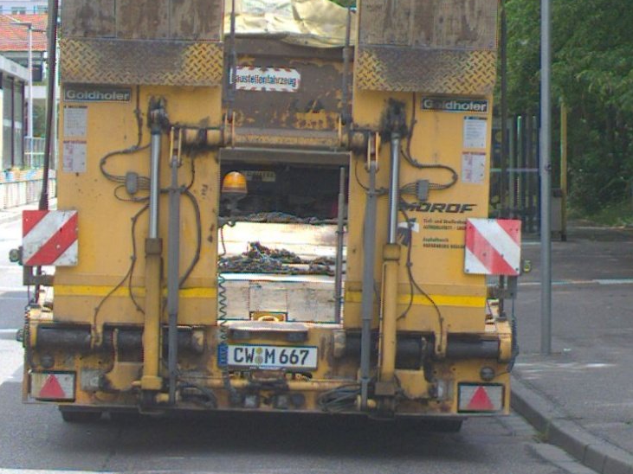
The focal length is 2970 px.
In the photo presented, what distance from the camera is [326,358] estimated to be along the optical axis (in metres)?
14.5

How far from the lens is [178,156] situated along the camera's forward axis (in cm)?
1427

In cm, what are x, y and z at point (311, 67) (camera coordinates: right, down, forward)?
(-4, -145, 2545)

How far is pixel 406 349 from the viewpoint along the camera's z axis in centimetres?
1444

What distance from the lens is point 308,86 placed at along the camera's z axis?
25427mm

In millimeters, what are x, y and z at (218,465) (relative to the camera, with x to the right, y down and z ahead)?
(-501, 1165, 15202)

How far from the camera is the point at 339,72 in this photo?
83.7ft

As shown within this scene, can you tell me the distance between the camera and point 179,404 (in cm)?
1425

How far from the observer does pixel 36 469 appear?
14966 millimetres

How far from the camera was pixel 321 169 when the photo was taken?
25.5 meters

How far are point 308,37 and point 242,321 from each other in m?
11.1

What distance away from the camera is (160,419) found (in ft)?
47.2

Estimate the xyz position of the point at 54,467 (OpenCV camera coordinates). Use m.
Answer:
(-1.33, 1.16, 14.99)
